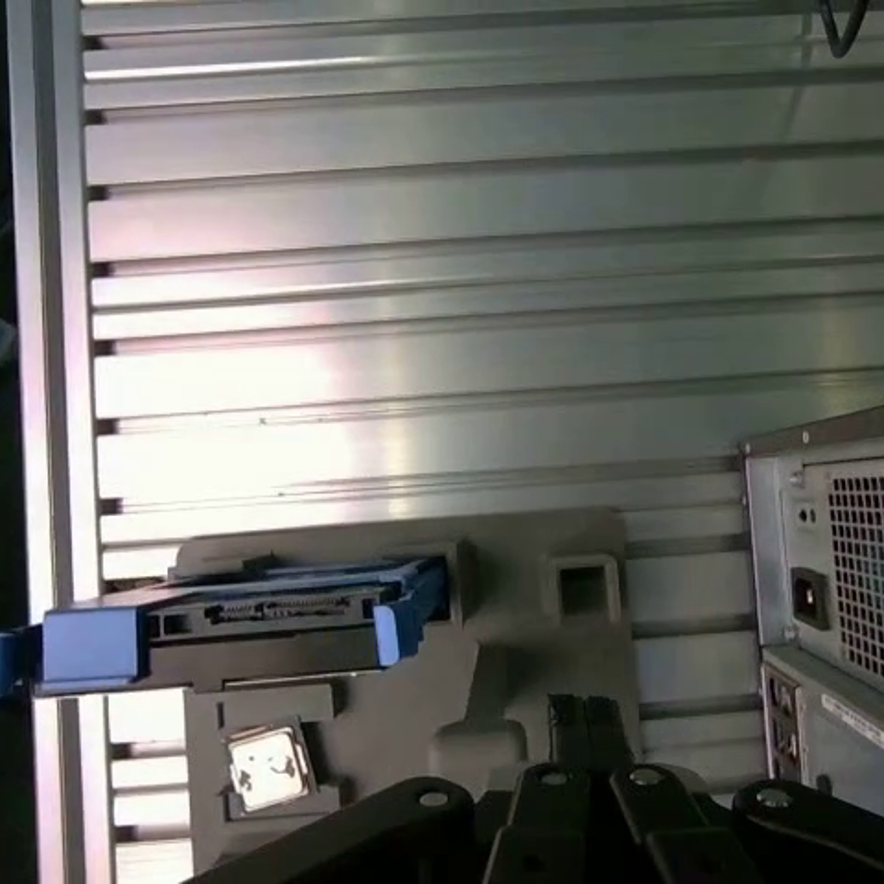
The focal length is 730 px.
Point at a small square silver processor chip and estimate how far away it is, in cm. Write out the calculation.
Pixel: (267, 759)
Edge pixels: (259, 730), (277, 803)
Apparent span = √((277 - 259)² + (803 - 730)²) = 75 px
Physical span ≈ 3.5 cm
Depth = focal length · physical span / apparent span = 730 · 3.5 / 75 = 34.1 cm
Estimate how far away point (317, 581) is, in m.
0.25
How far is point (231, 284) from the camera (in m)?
0.37
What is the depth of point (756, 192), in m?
0.38
